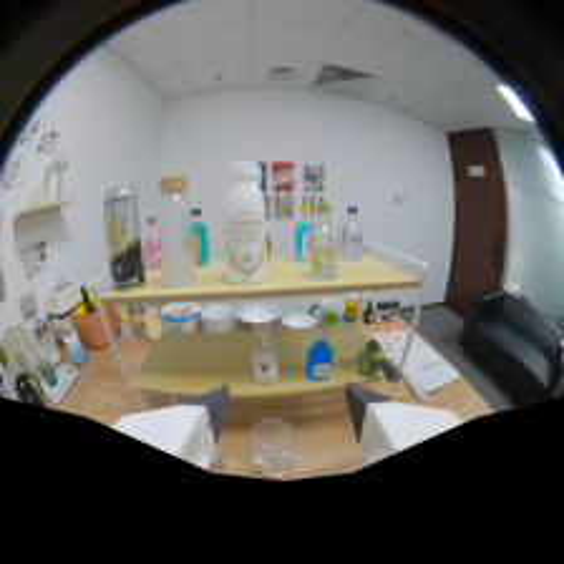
1. Quick check: width of the large white bottle at column 245, row 222?
Approximately 47 mm.
2. Which sits closer to the camera, the blue bottle at column 321, row 361 or the large white bottle at column 245, row 222, in this frame?
The large white bottle is the nearer one.
3. What's the depth to the dark can-like bottle at column 122, row 237?
227 mm from the camera.
4. Depth to the pale liquid bottle at column 323, row 245, please.
About 265 mm.
5. Which is closer to where the photo was taken from, the two-tier wooden shelf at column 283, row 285 or the small red-labelled bottle at column 265, row 363?
The two-tier wooden shelf is in front.
